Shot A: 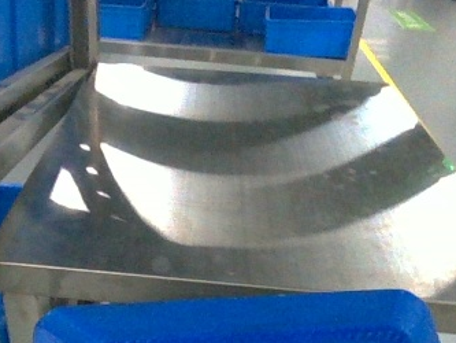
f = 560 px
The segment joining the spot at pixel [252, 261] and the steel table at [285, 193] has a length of 0.150 metres.
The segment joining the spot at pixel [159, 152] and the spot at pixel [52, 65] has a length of 0.316 metres.
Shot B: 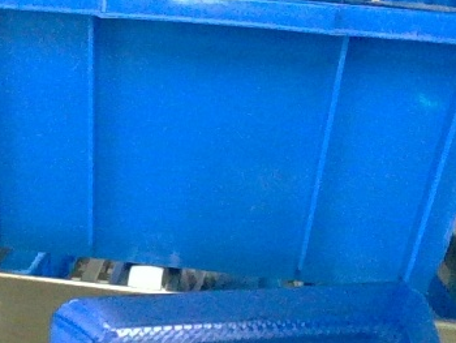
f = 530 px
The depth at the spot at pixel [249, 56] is 0.290 metres.
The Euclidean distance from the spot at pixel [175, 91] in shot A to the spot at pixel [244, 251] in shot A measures 0.468 metres.
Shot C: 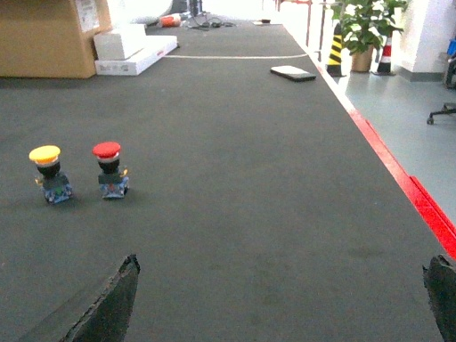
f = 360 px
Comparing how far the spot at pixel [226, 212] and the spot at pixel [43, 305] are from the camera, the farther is the spot at pixel [226, 212].
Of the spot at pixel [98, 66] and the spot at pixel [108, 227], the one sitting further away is the spot at pixel [98, 66].
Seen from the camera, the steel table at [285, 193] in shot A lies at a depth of 0.670 metres.
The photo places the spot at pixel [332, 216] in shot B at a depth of 0.323 metres.
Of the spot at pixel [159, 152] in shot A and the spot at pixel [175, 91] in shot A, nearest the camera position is the spot at pixel [159, 152] in shot A.
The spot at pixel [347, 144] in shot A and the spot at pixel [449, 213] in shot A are 0.195 metres apart.
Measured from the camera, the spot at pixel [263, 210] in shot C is 0.506 metres away.
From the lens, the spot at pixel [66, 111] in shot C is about 0.905 metres away.
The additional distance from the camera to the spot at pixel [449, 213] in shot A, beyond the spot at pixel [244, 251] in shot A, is 0.111 metres.
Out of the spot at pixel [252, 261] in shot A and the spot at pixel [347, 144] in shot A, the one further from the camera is the spot at pixel [347, 144] in shot A.
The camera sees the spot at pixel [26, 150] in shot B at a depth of 0.312 metres.
